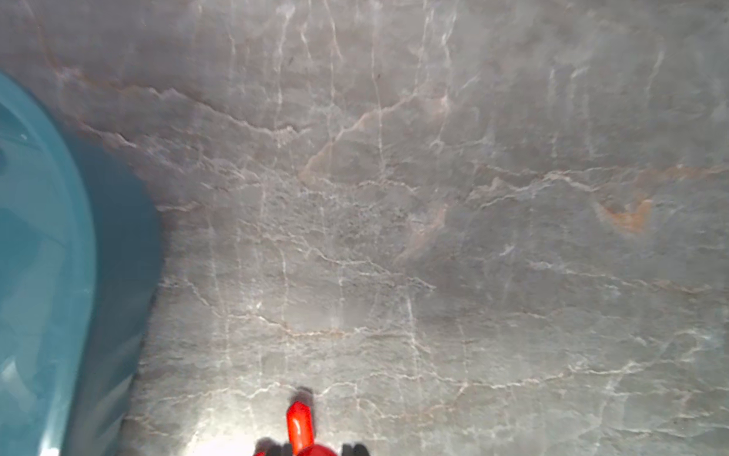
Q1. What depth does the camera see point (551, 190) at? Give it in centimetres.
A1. around 16.6 cm

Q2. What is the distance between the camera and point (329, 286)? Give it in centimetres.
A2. around 15.7 cm

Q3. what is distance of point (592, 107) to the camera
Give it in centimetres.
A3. around 16.7 cm

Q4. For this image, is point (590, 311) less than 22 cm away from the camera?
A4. yes

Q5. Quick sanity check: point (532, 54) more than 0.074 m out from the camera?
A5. yes

